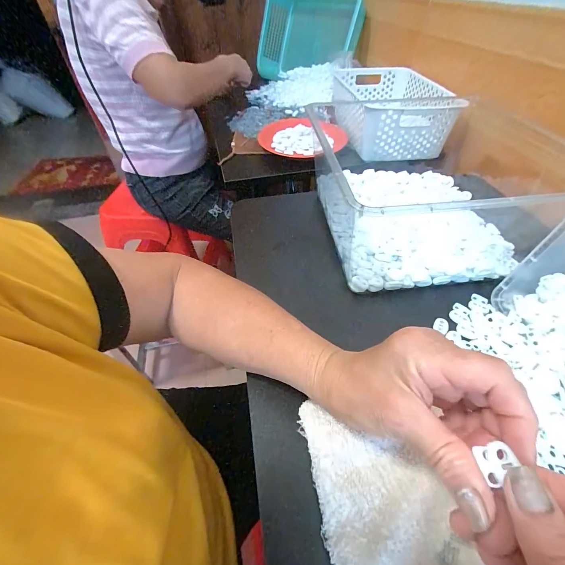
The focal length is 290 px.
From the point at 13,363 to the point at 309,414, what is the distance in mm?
212

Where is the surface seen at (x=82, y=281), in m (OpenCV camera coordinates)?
(-0.157, -0.002, 0.237)

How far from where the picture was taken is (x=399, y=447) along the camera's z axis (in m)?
0.242

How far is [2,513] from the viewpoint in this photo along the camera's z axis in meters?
0.156

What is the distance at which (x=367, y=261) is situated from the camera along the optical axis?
0.379 m

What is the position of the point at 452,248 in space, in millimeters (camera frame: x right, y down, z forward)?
(233, -47, 380)

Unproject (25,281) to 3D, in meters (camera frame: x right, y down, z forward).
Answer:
(-0.169, -0.002, 0.201)

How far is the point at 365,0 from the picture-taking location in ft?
2.667

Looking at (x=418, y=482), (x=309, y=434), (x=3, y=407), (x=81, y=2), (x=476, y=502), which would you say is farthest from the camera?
(x=81, y=2)

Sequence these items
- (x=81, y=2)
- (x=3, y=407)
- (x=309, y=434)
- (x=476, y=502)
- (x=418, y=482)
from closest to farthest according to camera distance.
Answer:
(x=476, y=502) → (x=3, y=407) → (x=418, y=482) → (x=309, y=434) → (x=81, y=2)

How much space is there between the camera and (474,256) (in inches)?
14.64

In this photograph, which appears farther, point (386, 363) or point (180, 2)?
point (180, 2)

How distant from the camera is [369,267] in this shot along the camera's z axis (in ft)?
1.216

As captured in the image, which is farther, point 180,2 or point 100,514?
point 180,2

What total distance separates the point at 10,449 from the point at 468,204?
355 mm

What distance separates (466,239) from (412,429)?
326 millimetres

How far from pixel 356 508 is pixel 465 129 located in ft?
2.129

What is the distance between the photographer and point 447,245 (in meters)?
0.381

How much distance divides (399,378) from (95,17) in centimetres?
79.4

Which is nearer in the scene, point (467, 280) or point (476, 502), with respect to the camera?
point (476, 502)

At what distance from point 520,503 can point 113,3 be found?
2.785ft

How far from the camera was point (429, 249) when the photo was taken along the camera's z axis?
37.5 centimetres

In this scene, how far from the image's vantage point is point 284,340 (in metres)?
0.248
